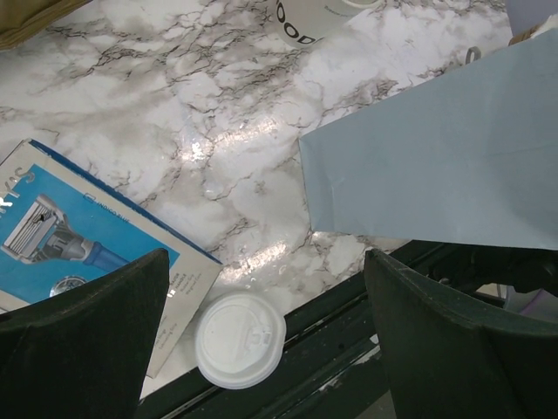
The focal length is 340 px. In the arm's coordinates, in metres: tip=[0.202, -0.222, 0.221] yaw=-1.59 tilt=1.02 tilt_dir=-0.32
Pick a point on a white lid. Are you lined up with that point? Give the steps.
White lid: at (241, 332)
Going straight down, the gripper lands at: (189, 247)
Error right in the picture: about 0.057 m
Error up in the picture: about -0.086 m
Picture right, in the arm's axes = (cos(yaw), sin(yaw)) = (cos(-1.59), sin(-1.59)) = (-0.019, -1.000)
Picture up, in the arm's axes = (-sin(yaw), cos(yaw)) = (1.000, -0.019)
Move = error right * picture right + error up * picture up = 0.057 * (-0.019, -1.000) + (-0.086) * (1.000, -0.019) = (-0.087, -0.055) m
Goal = tip + move = (0.202, -0.222) + (-0.087, -0.055) = (0.115, -0.277) m
Length of the move = sqrt((-0.087)^2 + (-0.055)^2) = 0.103 m
Lined up (within 0.02 m)? 0.103 >= 0.02, so no
